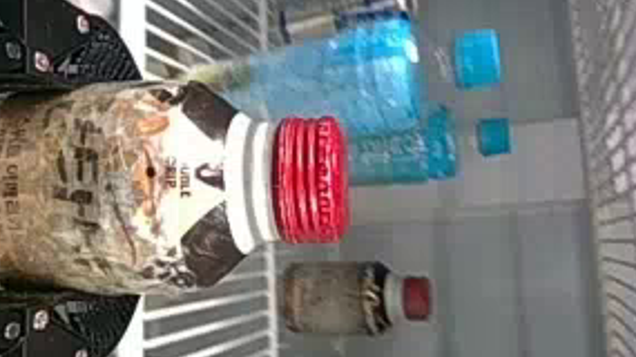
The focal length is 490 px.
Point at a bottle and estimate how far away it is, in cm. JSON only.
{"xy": [108, 188], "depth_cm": 11.9}
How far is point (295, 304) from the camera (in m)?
0.426
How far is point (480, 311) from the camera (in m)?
0.536
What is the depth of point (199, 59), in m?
0.373
